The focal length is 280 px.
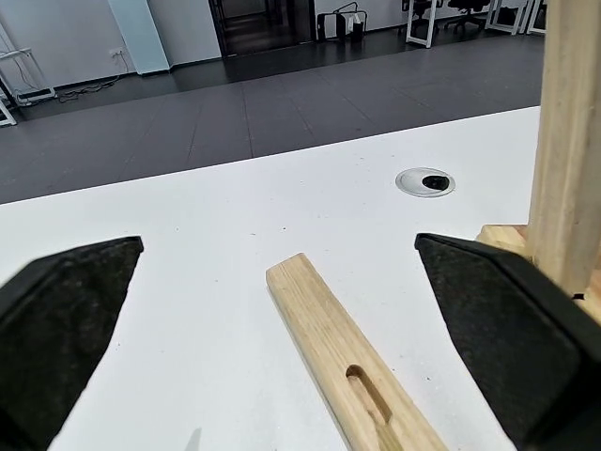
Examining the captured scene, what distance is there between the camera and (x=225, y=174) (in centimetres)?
40.6

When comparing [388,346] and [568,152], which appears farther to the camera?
[388,346]

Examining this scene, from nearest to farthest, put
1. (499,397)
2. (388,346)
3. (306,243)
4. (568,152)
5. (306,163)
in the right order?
1. (499,397)
2. (568,152)
3. (388,346)
4. (306,243)
5. (306,163)

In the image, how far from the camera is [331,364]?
16.5 centimetres

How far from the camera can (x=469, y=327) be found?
0.072 metres

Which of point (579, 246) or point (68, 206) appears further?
point (68, 206)

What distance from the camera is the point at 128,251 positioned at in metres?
0.092

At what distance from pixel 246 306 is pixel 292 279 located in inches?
2.02

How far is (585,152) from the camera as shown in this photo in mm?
127

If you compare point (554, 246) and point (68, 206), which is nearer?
point (554, 246)

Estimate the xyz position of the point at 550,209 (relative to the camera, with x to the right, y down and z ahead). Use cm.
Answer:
(13.8, -1.5, 15.5)

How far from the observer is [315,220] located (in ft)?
1.018

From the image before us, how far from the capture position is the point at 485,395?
6.8 centimetres

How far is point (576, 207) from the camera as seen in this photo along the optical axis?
141 millimetres

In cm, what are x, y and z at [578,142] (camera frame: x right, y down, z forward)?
(12.7, -4.3, 12.7)

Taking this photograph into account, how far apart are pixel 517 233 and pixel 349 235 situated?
133 millimetres

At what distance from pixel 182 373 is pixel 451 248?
19.5 centimetres

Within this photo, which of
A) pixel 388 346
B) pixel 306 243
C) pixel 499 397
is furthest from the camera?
pixel 306 243

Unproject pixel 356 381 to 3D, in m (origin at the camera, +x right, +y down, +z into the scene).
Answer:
(0.033, 0.082, 0.161)

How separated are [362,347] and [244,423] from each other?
84 mm

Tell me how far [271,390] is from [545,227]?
0.191 meters

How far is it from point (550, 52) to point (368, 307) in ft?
0.579

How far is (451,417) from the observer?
6.18 inches
